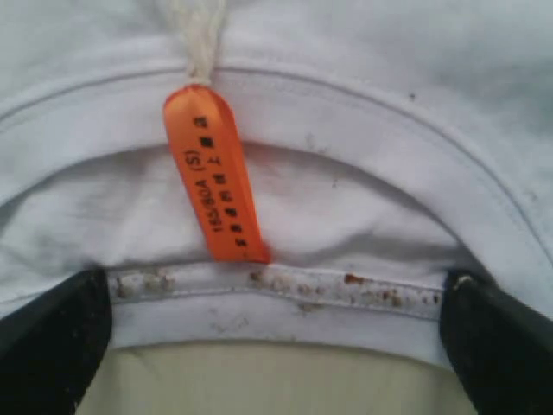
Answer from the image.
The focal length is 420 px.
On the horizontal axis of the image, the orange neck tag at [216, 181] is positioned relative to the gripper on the left.
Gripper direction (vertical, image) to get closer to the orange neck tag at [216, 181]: up.
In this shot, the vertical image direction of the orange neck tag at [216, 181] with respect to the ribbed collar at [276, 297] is up.
